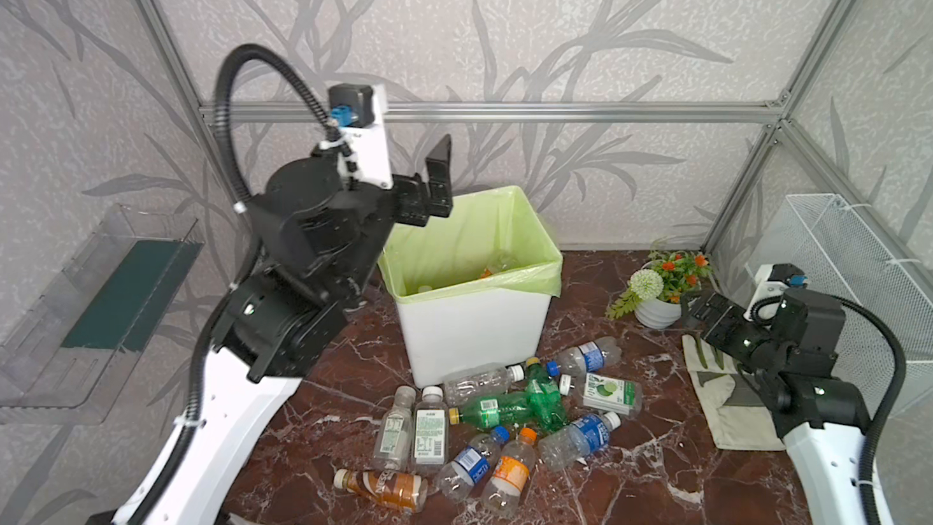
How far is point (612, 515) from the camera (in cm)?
82.4
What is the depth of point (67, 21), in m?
0.68
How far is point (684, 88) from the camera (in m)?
0.96
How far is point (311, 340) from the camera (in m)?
0.38
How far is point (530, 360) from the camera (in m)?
1.00
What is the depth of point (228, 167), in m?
0.32
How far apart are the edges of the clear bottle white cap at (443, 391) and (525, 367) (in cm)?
17.5
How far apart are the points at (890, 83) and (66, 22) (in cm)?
126.3
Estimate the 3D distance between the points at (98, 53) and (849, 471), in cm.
112.3
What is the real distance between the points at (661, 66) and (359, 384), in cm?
88.8
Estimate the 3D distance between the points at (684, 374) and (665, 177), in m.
0.47
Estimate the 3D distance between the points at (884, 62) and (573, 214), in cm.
62.9
